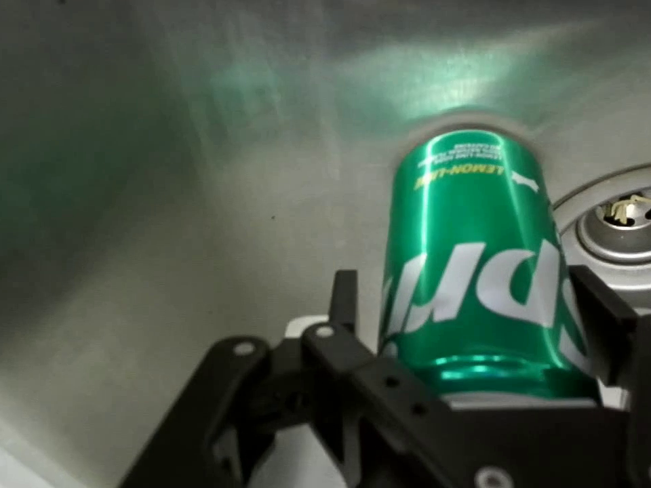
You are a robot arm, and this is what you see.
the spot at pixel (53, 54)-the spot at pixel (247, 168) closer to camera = the spot at pixel (53, 54)
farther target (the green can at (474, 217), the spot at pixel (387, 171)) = the spot at pixel (387, 171)
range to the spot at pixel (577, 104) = 15.8 cm
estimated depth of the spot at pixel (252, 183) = 19.5 cm
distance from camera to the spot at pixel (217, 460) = 8.6 cm
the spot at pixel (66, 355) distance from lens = 12.5 cm
